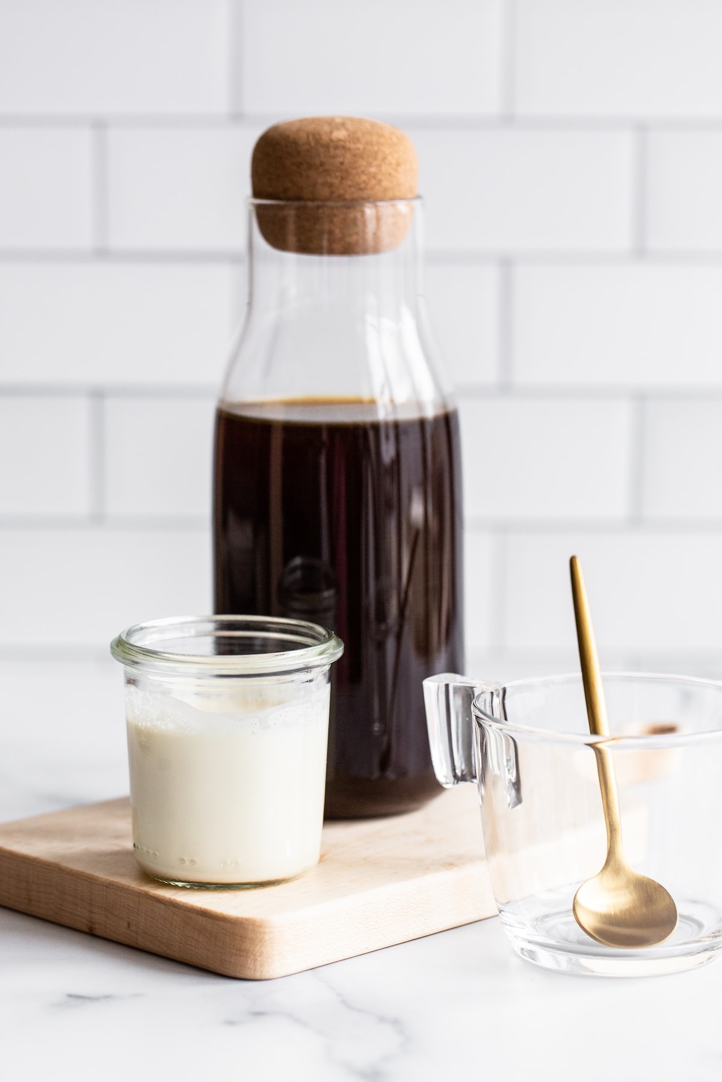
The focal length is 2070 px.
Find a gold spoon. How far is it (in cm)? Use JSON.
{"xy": [615, 884], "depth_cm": 58.5}
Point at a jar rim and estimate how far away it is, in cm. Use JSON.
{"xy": [231, 630], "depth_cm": 67.0}
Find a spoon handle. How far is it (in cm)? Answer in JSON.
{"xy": [595, 708], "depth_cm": 59.8}
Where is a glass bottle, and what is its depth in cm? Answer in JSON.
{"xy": [345, 479], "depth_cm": 68.4}
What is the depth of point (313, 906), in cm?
60.1
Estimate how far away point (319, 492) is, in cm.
68.5
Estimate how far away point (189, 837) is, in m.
0.616
